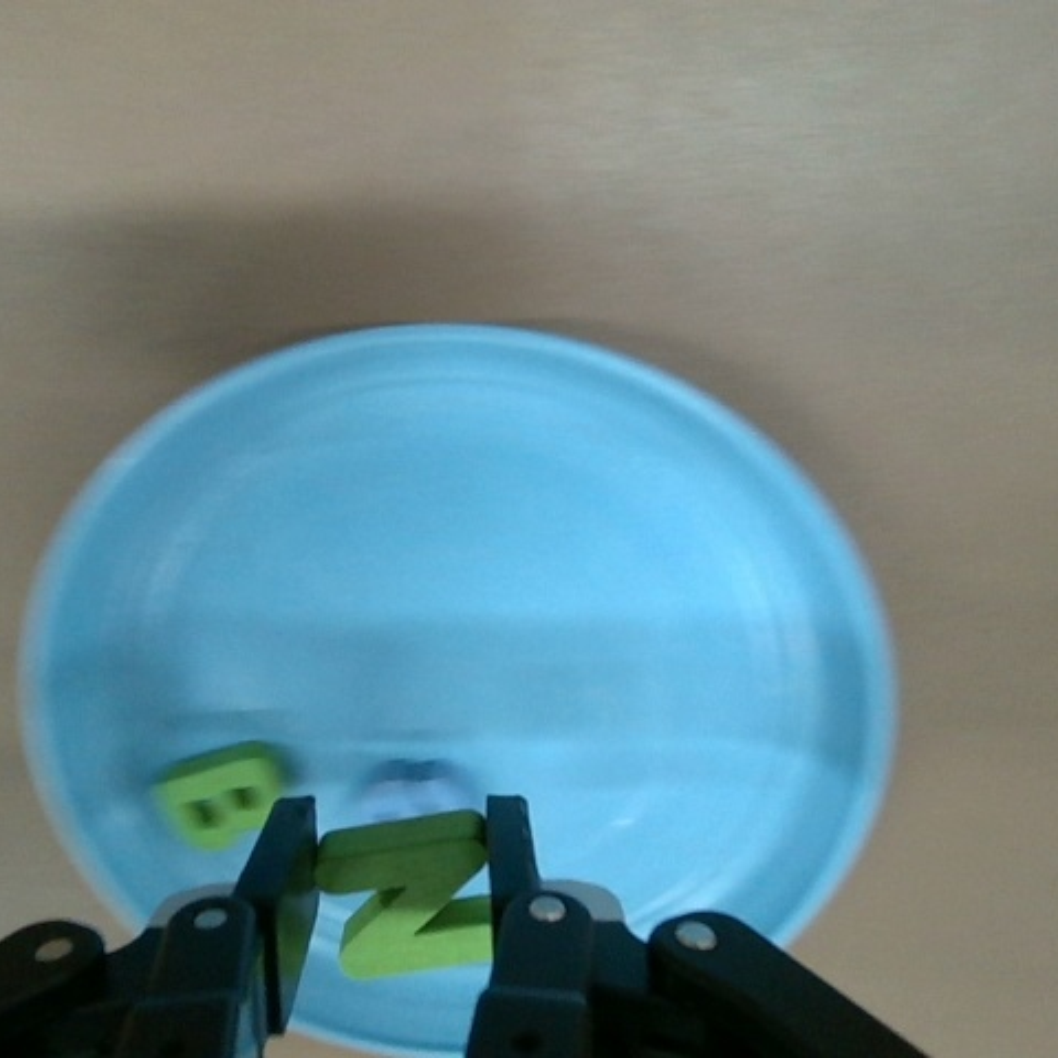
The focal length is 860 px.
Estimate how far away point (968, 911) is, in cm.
23.6
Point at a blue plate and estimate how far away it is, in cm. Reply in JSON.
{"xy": [457, 563], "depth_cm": 20.3}
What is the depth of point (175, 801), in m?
0.221
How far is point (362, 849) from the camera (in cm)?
14.1
